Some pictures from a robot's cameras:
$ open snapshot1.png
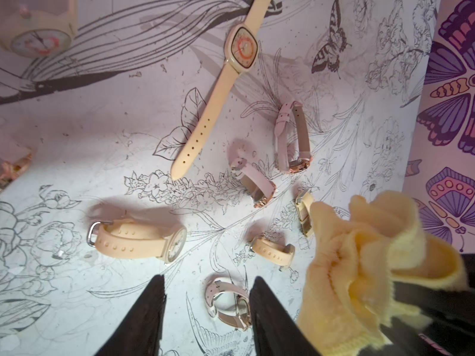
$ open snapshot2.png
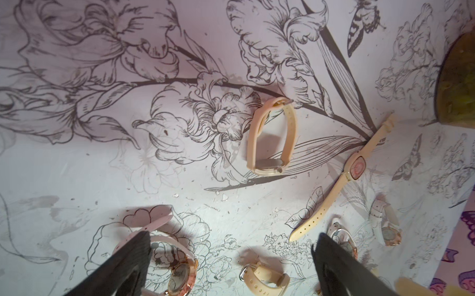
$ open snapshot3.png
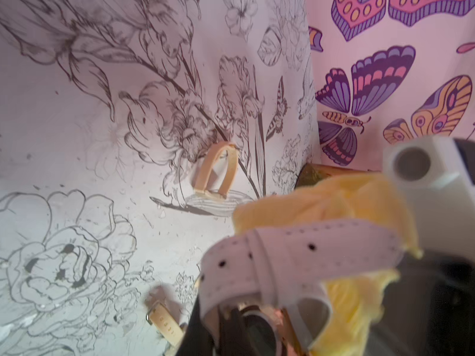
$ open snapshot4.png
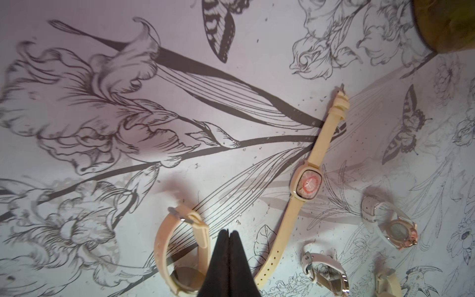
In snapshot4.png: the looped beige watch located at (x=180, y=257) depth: 15.2 cm
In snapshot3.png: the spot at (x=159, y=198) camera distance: 17.7 cm
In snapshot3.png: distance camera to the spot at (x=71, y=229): 12.3 cm
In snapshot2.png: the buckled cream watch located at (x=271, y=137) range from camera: 18.4 cm
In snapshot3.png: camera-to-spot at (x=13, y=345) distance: 11.0 cm
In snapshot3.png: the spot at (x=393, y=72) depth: 40.8 cm
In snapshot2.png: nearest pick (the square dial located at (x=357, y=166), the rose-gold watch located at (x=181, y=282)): The rose-gold watch
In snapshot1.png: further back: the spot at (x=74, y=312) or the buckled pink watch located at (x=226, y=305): The buckled pink watch located at (x=226, y=305)
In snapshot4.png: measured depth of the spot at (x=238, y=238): 8.5 cm
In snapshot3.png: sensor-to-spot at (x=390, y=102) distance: 46.2 cm
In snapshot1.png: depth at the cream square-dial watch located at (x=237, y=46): 18.2 cm
